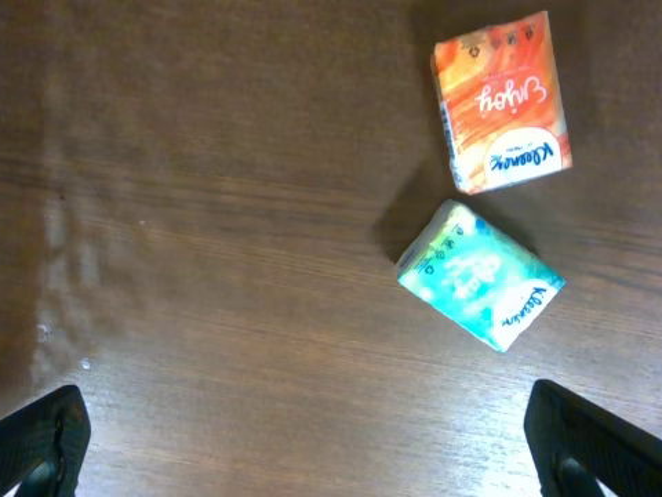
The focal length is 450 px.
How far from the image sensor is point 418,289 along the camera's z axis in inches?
9.59

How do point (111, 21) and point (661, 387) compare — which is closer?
point (111, 21)

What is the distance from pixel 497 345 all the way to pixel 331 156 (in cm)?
14.0

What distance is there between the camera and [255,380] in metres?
0.29

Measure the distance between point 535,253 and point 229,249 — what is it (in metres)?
0.18

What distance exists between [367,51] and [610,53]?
126 mm

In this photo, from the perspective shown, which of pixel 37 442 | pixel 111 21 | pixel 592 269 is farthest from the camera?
pixel 592 269

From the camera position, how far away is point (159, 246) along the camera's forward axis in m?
0.27

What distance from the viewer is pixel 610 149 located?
25.0 cm

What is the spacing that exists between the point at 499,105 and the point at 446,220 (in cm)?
6.1

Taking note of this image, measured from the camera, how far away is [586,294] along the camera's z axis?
0.27 m

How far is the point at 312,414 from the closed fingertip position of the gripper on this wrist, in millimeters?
215

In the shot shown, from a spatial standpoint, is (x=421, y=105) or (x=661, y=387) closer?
(x=421, y=105)

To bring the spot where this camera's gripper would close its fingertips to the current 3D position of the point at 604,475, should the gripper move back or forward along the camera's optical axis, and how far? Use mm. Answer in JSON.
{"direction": "back", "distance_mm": 21}

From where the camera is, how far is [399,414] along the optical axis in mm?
294

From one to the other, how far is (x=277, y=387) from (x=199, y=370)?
0.173 ft

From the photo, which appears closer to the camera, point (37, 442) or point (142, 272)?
point (37, 442)

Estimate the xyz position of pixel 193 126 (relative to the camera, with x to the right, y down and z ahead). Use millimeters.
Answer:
(-79, -70, 253)

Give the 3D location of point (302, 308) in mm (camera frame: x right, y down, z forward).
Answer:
(-18, 37, 278)

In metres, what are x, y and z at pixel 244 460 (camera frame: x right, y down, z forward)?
(-0.060, 0.147, 0.306)

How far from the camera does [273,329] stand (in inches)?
11.09

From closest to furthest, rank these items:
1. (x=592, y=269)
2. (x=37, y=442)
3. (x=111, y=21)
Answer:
1. (x=37, y=442)
2. (x=111, y=21)
3. (x=592, y=269)

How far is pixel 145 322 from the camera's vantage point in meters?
0.28

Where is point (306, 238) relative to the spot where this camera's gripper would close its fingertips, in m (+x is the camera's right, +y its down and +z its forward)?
(-0.009, -0.040, 0.172)

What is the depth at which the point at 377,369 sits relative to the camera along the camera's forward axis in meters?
0.29

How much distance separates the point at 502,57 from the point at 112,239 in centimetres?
23.8

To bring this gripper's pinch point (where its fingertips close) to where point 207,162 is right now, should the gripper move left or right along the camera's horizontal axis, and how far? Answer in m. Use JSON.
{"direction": "left", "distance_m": 0.067}
